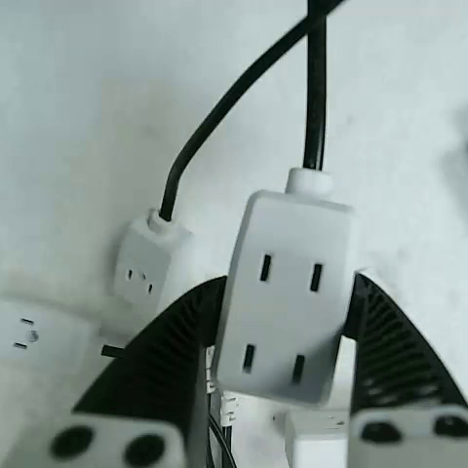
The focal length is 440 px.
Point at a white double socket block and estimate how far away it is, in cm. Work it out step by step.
Position in the image: (284, 292)
Opposite edges: (267, 397), (312, 170)
Apparent span = sqrt((312 - 267)**2 + (397 - 170)**2) = 231 px
True span ~ 6.2 cm
Depth = focal length * true span / apparent span = 440 * 6.2 / 231 = 11.8 cm
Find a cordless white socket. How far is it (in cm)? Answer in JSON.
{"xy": [19, 331], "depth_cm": 21.3}
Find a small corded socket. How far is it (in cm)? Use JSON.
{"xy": [148, 264], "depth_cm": 21.4}
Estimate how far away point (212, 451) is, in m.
0.23
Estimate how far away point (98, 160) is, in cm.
23.5
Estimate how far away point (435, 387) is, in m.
0.09
